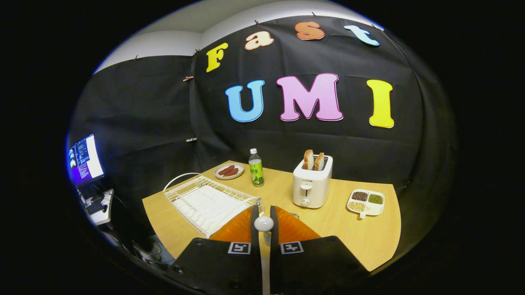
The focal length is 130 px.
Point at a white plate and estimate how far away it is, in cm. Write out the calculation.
Position in the image: (238, 165)
Edges: (214, 175), (244, 167)
Apparent span = √((244 - 214)² + (175 - 167)²) = 31 px
Actual span ≈ 19.3 cm
Depth = focal length × actual span / apparent span = 130 × 19.3 / 31 = 80.9 cm
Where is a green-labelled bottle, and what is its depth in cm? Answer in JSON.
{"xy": [256, 162], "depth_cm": 59.3}
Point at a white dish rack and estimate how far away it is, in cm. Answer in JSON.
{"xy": [208, 203], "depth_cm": 49.4}
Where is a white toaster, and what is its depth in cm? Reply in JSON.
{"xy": [310, 179], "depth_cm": 39.5}
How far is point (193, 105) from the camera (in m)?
1.028
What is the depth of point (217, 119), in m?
0.971
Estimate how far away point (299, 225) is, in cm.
9.5
